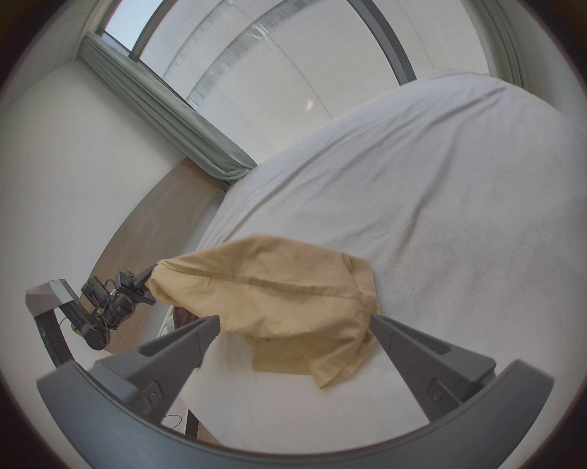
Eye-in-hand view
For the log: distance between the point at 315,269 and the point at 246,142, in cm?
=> 134.7 centimetres.
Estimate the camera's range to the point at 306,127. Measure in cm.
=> 108.2 centimetres.
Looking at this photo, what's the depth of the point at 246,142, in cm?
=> 120.2 centimetres.
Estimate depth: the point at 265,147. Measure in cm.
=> 123.1 centimetres.
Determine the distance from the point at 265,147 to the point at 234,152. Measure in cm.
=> 25.0 centimetres.
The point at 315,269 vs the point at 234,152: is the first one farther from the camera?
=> No.
